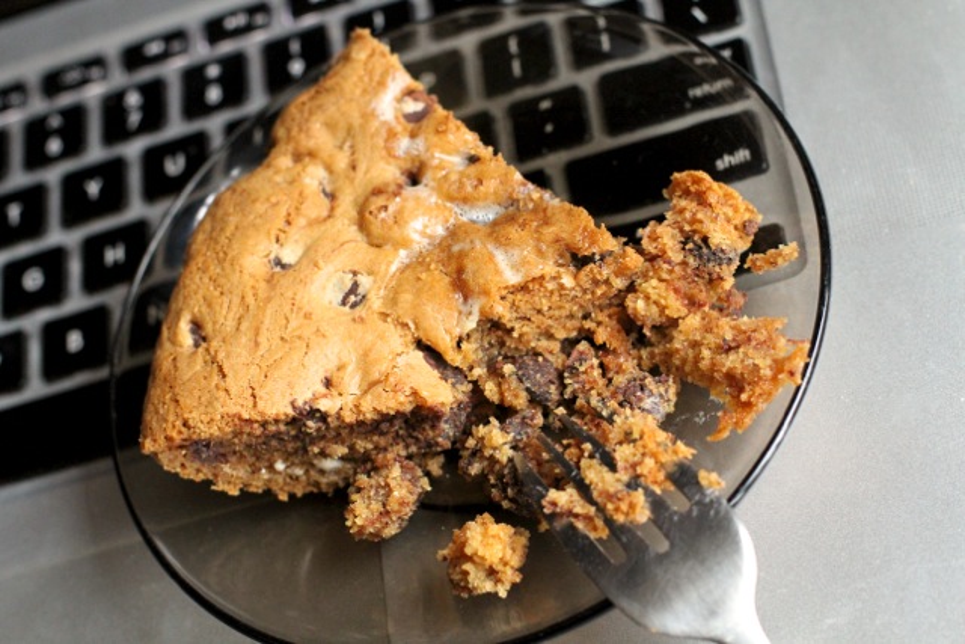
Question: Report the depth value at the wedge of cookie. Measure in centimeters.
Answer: 28.3

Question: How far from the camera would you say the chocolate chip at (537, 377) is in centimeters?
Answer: 28.5

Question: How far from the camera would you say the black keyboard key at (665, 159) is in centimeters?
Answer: 30.2

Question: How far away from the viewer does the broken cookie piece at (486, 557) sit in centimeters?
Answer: 26.6

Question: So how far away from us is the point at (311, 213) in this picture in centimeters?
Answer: 30.2

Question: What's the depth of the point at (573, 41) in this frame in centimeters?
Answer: 32.6

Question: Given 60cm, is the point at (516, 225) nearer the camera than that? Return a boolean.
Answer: True

